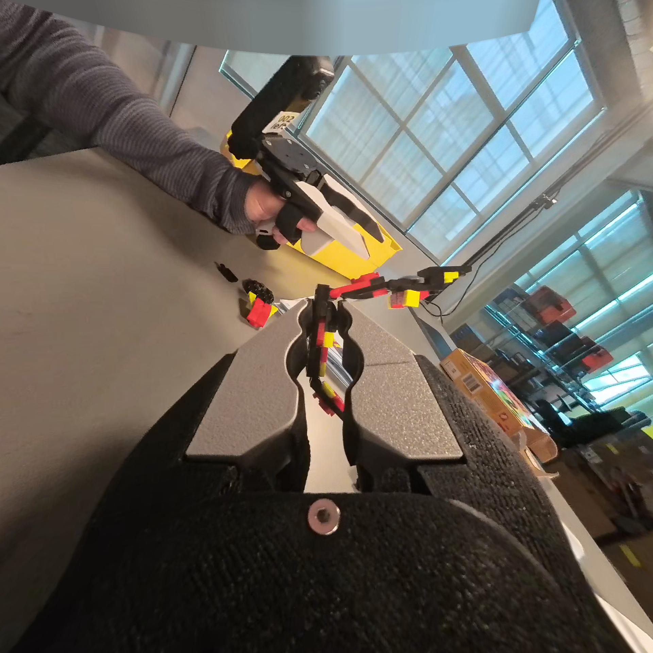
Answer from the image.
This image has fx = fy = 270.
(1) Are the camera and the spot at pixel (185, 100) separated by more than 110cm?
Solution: Yes
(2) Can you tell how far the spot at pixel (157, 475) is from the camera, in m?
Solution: That's 0.060m.
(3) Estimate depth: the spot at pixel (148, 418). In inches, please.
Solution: About 5.3in from the camera.
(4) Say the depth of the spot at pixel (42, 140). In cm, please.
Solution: It's about 109.0cm away.
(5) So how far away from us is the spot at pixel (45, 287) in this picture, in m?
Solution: Roughly 0.147m from the viewpoint.
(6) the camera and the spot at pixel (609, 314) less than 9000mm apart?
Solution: Yes
